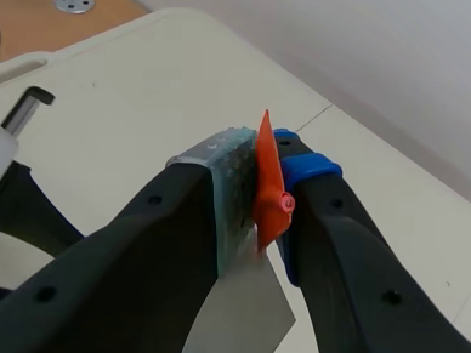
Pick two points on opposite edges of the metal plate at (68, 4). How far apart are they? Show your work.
Physical span ~ 7.3 cm
Edge pixels: (55, 2), (94, 2)
Apparent span = 94 - 55 = 39 px
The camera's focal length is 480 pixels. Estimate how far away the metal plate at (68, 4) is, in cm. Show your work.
Distance from the camera = focal length * physical span / apparent span = 480 * 7.3 / 39 = 89.8 cm
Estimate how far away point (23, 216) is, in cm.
21.8
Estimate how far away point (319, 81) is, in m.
0.786
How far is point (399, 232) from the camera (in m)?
0.497
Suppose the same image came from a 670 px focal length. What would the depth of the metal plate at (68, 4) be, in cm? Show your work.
Distance from the camera = focal length * physical span / apparent span = 670 * 7.3 / 39 = 125.4 cm
